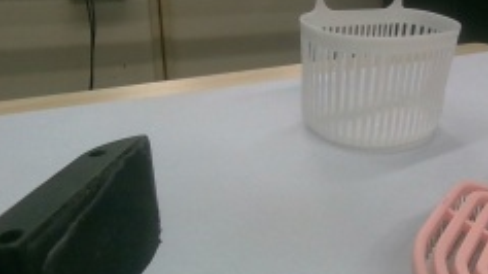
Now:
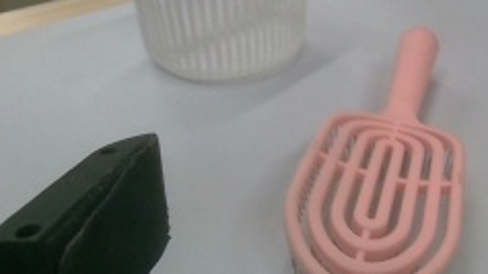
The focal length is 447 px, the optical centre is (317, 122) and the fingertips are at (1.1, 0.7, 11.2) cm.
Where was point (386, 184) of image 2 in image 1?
out of view
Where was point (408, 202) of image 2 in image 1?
out of view
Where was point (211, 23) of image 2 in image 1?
[362, 98]
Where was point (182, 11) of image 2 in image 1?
[340, 84]
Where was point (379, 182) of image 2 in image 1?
out of view
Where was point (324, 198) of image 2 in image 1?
[449, 248]
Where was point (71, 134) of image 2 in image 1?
[222, 174]
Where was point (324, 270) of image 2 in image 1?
out of view
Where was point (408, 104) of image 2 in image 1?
out of view
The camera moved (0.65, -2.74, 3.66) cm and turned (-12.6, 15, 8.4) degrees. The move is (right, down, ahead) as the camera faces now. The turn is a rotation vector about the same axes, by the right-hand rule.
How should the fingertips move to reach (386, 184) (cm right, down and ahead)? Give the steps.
Match in image 1: out of view, so can't triangulate
Depth ≈ 20.1 cm
Right of the camera = (x - centre x) * depth / focal length = (386 - 317) * 20.1 / 447 = 3.1 cm
Down from the camera = (y - centre y) * depth / focal length = (184 - 122) * 20.1 / 447 = 2.8 cm
Offset = (right, down, depth) - fingertips = (3.1, 2.8, 20.1) - (1.1, 0.7, 11.2) = (2.0, 2.1, 8.9) cm
Between the fingers? no
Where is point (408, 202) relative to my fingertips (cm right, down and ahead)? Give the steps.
Match in image 1: out of view, so can't triangulate
Depth ≈ 19.1 cm
Right of the camera = (x - centre x) * depth / focal length = (408 - 317) * 19.1 / 447 = 3.9 cm
Down from the camera = (y - centre y) * depth / focal length = (202 - 122) * 19.1 / 447 = 3.4 cm
Offset = (right, down, depth) - fingertips = (3.9, 3.4, 19.1) - (1.1, 0.7, 11.2) = (2.8, 2.7, 7.9) cm
Between the fingers? no
